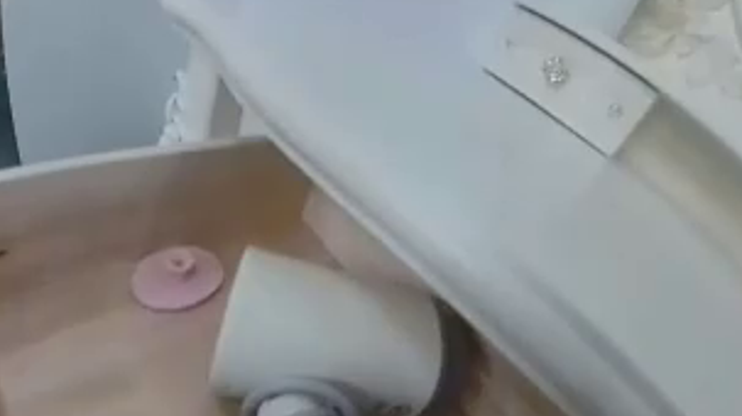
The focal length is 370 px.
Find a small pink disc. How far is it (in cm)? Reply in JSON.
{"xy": [177, 280], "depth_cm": 20.7}
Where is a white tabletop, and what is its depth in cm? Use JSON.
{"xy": [539, 245], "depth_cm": 13.1}
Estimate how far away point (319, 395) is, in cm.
14.1
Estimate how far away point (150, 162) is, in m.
0.173
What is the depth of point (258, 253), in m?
0.165
